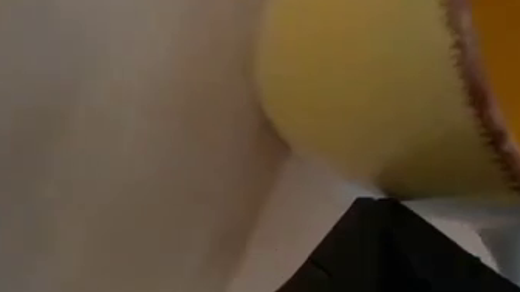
(1) Aligning with the yellow-green mug at (503, 51). Lateral correction? Vertical correction?
Solution: right by 1.5 inches; up by 1.2 inches
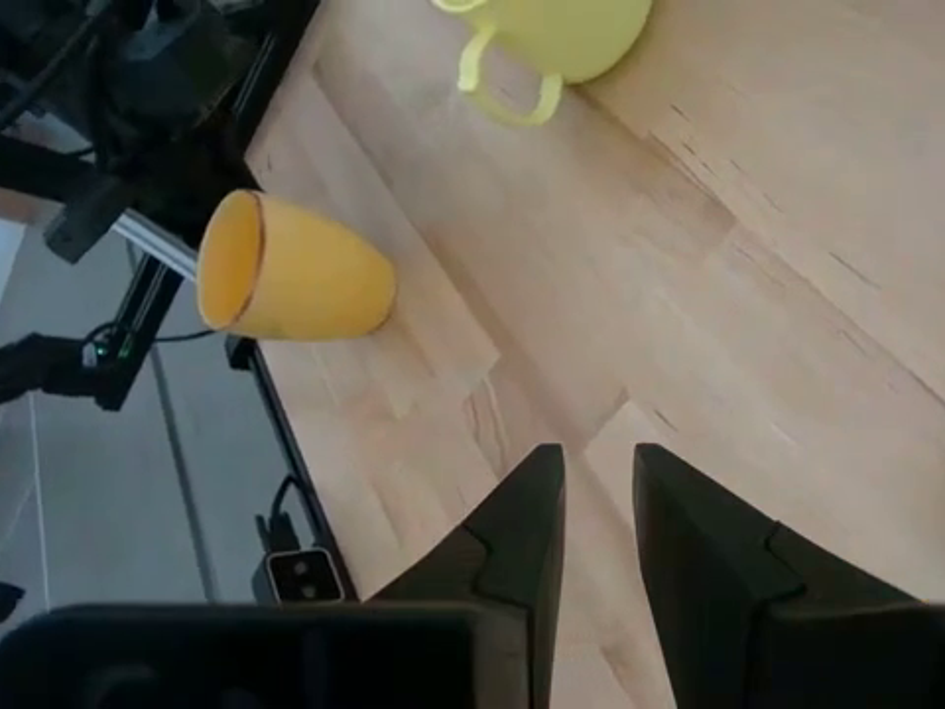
(2) Aligning with the looped handle at (469, 60). Lateral correction? Vertical correction?
Solution: left by 1.8 inches; up by 3.2 inches
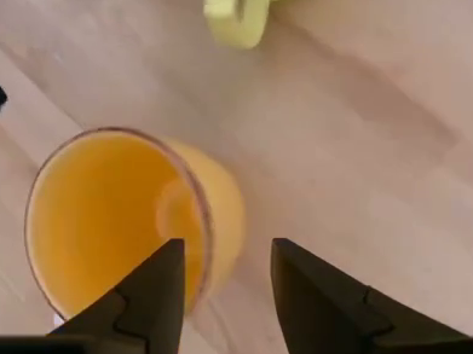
(3) Aligning with the pale handle at (236, 9). Lateral correction? Vertical correction?
Solution: right by 0.3 inches; up by 2.7 inches
